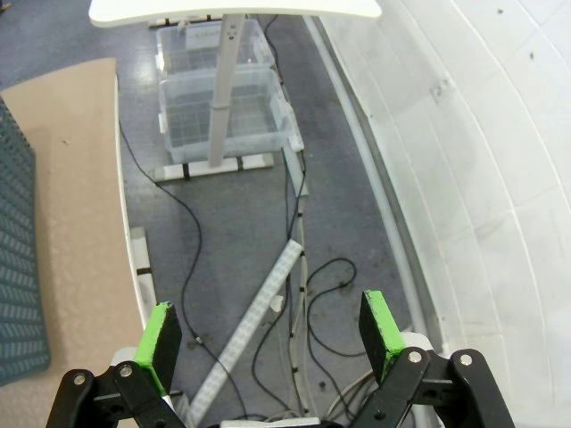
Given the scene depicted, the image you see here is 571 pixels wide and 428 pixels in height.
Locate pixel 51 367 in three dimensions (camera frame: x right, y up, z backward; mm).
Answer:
(-256, -158, -263)

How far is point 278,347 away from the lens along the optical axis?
116.1 centimetres

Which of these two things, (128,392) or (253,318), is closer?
(128,392)

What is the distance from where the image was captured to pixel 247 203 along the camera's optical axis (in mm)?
1312

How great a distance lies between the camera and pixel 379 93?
4.563ft

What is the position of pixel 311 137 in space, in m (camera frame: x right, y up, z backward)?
(0.122, 0.400, -1.485)

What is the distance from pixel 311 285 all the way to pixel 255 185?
1.551 feet

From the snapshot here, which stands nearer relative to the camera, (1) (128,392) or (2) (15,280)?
(1) (128,392)

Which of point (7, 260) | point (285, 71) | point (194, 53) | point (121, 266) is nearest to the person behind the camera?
point (7, 260)

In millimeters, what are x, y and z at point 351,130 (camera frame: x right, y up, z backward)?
(330, 461, -1554)

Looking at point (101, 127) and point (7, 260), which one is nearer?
point (7, 260)

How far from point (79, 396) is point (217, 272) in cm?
115.7

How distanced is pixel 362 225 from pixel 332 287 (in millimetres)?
315

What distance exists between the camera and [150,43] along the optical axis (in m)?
1.461

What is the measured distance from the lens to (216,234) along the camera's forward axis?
4.081 feet

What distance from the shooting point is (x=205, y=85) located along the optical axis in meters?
1.348

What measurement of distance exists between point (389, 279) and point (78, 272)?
4.146 feet

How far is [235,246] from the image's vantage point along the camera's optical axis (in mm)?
1247

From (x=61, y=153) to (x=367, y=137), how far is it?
1.416m

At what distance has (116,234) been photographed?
32.4 cm

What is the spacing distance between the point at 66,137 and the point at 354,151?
134.8cm

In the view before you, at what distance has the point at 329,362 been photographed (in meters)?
1.184

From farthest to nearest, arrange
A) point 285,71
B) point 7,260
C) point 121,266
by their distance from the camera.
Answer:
1. point 285,71
2. point 121,266
3. point 7,260
